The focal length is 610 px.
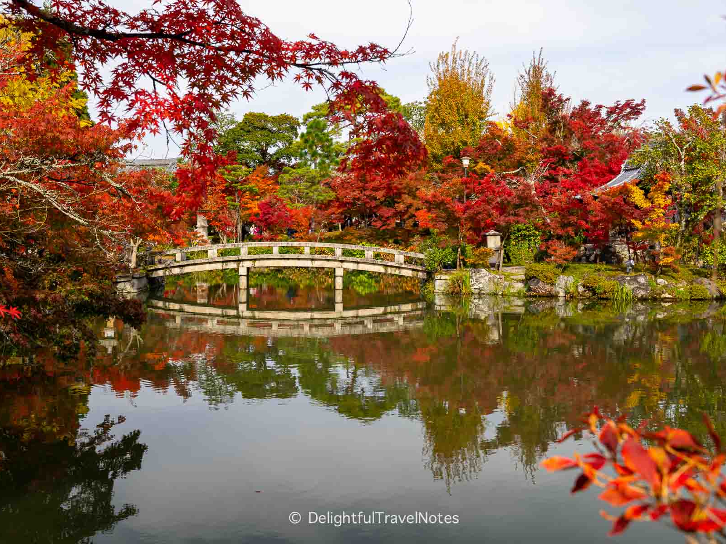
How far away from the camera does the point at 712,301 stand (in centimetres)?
1693

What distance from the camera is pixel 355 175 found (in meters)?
26.3

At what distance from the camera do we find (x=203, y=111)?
4.74 m

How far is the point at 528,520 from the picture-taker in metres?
4.56

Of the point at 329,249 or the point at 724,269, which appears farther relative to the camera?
the point at 329,249

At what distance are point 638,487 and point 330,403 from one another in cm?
637

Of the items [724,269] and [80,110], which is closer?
[724,269]

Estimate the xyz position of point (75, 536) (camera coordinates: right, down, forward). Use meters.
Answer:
(-2.07, 1.91, 4.44)

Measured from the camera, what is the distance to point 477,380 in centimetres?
861

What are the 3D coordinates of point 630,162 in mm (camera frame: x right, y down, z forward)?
(9042, -3698, 20475)

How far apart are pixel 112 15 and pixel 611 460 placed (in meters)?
4.64

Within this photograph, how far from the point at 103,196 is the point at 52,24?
8726 millimetres

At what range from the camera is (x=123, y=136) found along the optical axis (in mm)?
13680

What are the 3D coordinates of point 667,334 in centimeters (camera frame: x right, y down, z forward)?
(592, 122, 1180)

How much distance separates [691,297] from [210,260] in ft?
48.6

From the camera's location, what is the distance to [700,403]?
722 centimetres

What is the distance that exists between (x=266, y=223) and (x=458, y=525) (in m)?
23.9

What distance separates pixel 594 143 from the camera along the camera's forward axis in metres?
23.7

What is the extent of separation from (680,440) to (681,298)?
58.4 ft

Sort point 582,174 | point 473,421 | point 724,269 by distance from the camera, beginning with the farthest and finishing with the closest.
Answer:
point 582,174
point 724,269
point 473,421

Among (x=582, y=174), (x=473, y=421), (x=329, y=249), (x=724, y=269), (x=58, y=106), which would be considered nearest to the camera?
(x=473, y=421)

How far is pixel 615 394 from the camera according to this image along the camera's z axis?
768cm

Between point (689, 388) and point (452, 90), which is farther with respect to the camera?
point (452, 90)
